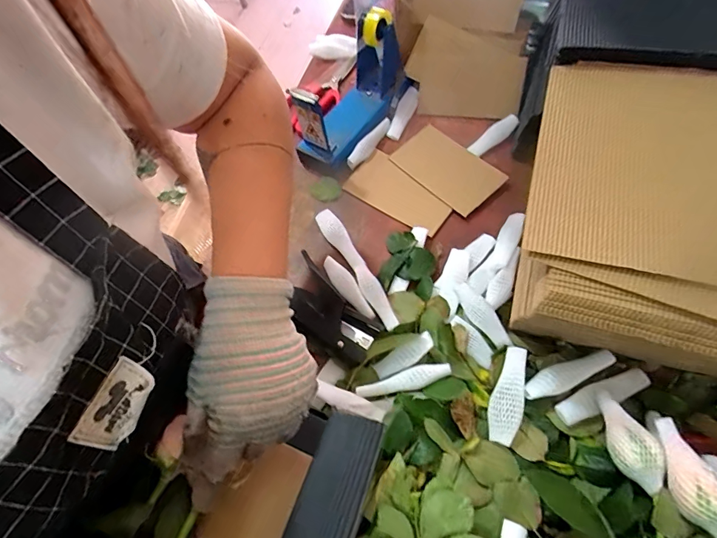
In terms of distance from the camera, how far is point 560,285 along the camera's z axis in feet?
1.007

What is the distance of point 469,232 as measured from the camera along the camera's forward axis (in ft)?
1.561

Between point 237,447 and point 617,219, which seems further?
point 617,219

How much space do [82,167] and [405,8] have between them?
1.702 feet

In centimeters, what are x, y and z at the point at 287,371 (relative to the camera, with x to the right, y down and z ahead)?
(-4.7, 6.8, 26.6)

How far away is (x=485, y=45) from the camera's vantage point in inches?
20.85

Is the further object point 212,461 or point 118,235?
point 212,461

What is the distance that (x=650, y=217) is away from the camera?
0.536 meters

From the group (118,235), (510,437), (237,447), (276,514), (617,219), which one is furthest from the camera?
(617,219)

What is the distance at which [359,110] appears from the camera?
0.591 metres

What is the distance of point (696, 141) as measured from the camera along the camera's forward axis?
0.429m

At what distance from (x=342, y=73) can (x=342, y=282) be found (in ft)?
1.245

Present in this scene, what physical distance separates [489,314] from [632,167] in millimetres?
286

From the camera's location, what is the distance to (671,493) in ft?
0.936

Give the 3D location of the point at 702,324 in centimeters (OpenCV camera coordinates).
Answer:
(23.9, 3.8, 28.0)

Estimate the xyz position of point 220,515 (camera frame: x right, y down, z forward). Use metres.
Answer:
(-0.098, 0.175, 0.285)

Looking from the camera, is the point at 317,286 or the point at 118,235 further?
the point at 317,286

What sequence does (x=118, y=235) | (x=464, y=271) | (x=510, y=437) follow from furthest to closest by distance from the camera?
1. (x=464, y=271)
2. (x=510, y=437)
3. (x=118, y=235)

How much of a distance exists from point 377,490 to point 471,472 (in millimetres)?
86

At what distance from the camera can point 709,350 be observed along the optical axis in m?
0.282

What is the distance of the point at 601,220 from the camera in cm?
58.5

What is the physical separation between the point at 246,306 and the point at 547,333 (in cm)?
28.9

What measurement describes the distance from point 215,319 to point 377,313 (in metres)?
0.203
